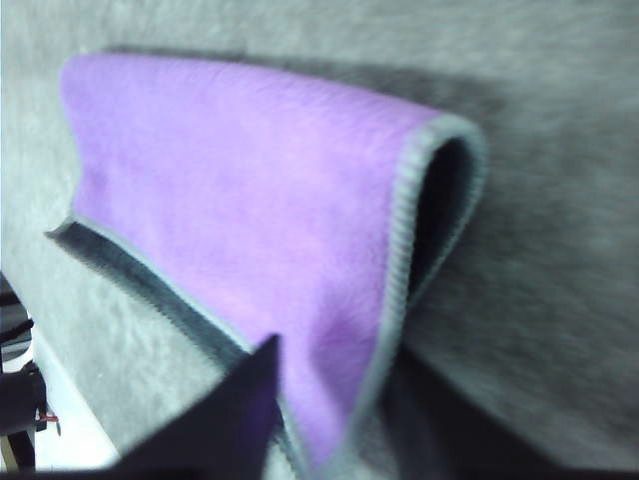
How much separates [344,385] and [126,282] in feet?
0.54

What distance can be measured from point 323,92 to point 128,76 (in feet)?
0.41

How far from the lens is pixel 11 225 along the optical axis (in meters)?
0.50

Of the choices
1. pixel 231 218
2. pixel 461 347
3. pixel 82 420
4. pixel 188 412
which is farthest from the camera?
pixel 82 420

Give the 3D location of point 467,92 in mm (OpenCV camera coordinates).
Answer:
(32, -34, 105)

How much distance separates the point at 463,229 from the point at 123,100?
16.9 centimetres

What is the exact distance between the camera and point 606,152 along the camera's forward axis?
0.09 meters

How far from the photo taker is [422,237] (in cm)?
10.8

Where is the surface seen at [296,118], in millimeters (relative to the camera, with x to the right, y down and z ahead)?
(-8, -32, 120)

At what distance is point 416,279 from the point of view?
0.360 feet

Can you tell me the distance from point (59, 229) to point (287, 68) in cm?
19.0

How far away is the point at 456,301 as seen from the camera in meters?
0.11

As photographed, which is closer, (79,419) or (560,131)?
(560,131)

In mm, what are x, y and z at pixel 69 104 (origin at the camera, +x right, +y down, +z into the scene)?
(-139, -72, 243)

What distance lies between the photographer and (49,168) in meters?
0.37

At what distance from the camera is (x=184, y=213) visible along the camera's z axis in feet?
0.63

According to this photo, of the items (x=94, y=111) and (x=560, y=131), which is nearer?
(x=560, y=131)

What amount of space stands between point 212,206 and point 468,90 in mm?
106

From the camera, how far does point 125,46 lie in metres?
0.24

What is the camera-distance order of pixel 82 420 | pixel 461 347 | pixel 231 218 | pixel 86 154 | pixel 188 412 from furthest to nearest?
pixel 82 420
pixel 86 154
pixel 231 218
pixel 461 347
pixel 188 412

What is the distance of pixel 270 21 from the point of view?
153mm

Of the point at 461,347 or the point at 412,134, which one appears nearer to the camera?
the point at 412,134

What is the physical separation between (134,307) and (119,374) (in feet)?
0.20
